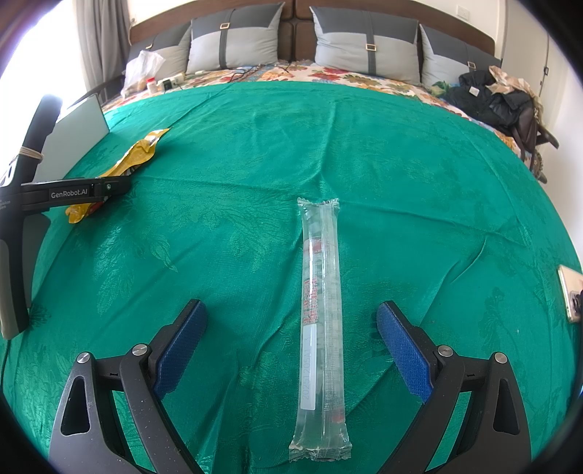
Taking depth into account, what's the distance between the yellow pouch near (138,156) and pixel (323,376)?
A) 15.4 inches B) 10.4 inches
B

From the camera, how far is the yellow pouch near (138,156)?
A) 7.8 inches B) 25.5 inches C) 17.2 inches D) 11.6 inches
A

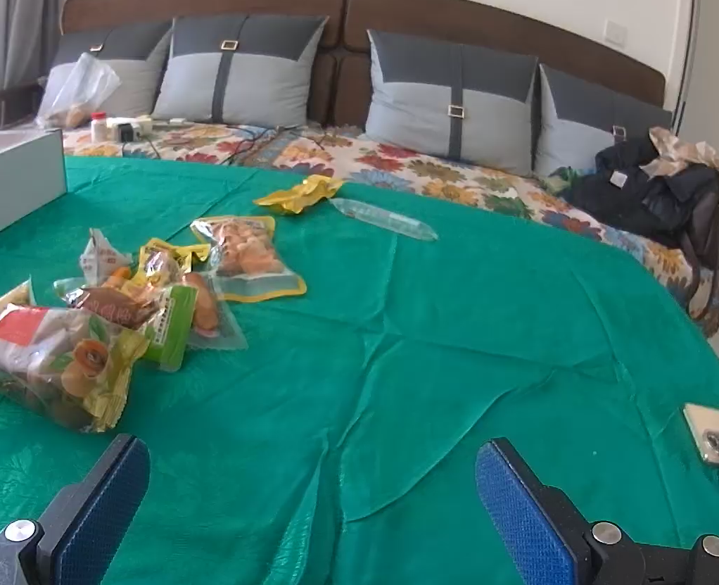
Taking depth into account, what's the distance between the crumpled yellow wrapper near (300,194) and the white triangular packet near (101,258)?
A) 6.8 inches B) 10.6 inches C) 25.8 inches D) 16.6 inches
B

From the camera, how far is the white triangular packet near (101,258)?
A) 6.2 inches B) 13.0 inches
B

